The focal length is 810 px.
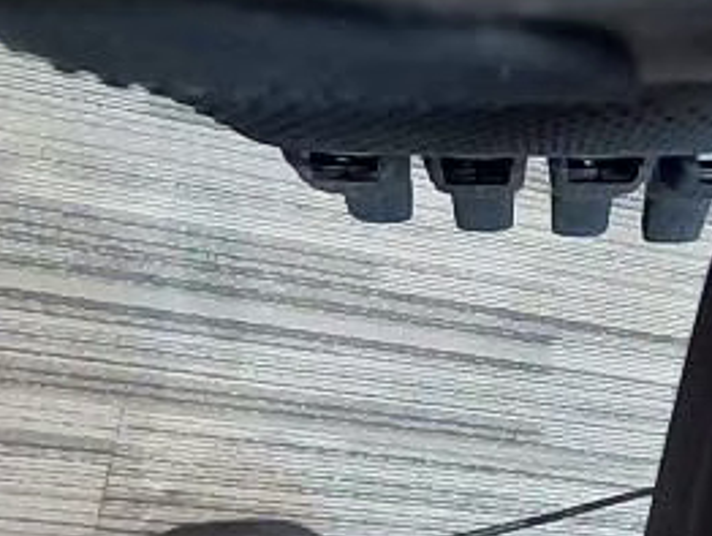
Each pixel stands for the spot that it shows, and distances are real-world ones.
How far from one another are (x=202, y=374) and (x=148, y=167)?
0.16 meters

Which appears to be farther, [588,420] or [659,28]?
[588,420]

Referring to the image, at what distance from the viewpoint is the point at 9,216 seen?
0.65m

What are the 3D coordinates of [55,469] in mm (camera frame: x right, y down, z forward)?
(-200, 140, 619)

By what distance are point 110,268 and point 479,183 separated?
547 mm

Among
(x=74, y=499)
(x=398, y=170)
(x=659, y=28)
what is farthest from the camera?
(x=74, y=499)

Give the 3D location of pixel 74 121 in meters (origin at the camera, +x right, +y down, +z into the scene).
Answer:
(-0.196, -0.105, 0.652)

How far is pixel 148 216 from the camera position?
642 mm

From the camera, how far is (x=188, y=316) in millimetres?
631

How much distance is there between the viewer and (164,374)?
2.054 ft

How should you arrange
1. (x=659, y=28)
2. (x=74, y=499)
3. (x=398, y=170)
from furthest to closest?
(x=74, y=499)
(x=398, y=170)
(x=659, y=28)

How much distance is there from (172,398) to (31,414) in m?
0.09

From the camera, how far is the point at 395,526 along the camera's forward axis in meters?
0.61

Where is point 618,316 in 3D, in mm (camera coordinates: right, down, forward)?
(211, 40, 629)

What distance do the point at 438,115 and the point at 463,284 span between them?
1.839 ft

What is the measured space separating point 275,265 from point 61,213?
15.0 centimetres

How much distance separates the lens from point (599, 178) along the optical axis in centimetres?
10.9

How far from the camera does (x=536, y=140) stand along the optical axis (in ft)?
0.27

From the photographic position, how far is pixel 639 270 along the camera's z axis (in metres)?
0.63

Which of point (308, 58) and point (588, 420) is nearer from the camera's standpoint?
point (308, 58)

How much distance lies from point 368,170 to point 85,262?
0.55 metres

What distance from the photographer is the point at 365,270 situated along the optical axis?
63.3 centimetres

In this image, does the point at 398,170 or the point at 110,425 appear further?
the point at 110,425
